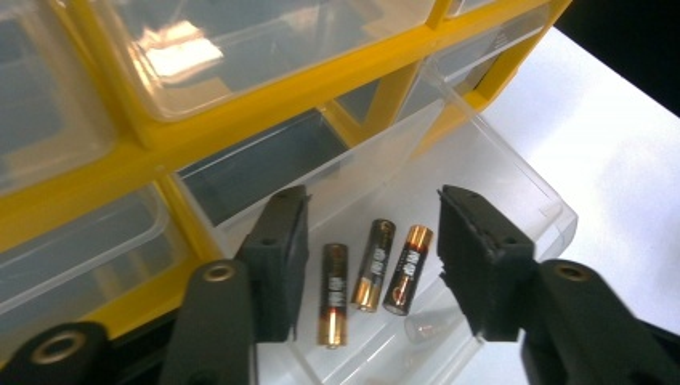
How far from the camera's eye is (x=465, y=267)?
0.086 m

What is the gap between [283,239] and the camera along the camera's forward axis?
7.7cm

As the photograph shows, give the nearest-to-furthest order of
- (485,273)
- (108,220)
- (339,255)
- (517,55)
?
1. (485,273)
2. (108,220)
3. (339,255)
4. (517,55)

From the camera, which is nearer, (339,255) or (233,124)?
(233,124)

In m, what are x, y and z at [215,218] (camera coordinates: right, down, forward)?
(-0.073, 0.015, 0.203)

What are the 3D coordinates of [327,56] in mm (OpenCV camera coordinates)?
(-4, -49, 124)

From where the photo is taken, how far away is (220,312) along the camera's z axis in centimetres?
6.0

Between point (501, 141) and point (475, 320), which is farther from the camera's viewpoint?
point (501, 141)

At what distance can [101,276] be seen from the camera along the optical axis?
142 millimetres

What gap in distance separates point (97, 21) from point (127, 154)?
34mm

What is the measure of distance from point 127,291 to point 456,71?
0.193 meters

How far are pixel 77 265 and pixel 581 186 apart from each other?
33.7 centimetres

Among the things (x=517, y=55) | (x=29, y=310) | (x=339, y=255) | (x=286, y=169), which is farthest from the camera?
(x=517, y=55)

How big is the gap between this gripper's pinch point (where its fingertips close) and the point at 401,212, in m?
0.131

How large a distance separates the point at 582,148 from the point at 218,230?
13.28 inches

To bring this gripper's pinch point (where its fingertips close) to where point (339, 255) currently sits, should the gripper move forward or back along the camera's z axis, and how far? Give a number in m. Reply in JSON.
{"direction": "forward", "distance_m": 0.066}

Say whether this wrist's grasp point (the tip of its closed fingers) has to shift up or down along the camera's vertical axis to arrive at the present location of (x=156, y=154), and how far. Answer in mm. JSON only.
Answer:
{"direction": "up", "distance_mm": 18}

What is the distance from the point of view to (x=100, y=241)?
100 millimetres

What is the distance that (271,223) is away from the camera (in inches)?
3.30

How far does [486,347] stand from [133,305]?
7.66 inches

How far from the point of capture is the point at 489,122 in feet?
0.996

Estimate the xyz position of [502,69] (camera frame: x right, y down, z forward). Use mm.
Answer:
(123, -93, 262)

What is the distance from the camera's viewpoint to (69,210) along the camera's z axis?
0.088m

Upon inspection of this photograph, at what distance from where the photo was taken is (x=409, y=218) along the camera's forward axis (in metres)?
0.239

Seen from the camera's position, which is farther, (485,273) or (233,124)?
(233,124)

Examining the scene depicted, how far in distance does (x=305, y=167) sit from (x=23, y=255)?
0.157 metres

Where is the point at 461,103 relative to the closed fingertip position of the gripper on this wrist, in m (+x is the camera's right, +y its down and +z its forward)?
(0.044, -0.047, 0.040)
